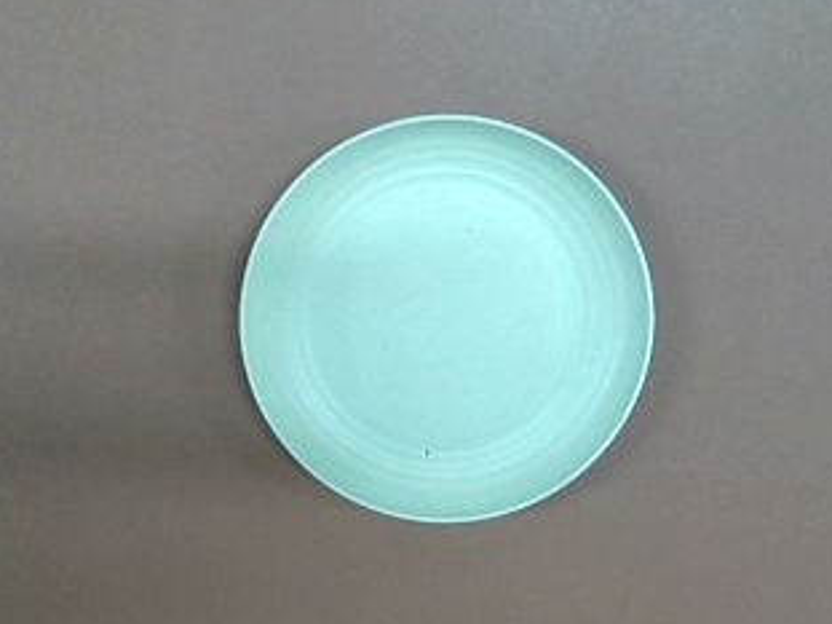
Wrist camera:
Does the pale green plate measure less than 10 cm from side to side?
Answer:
no
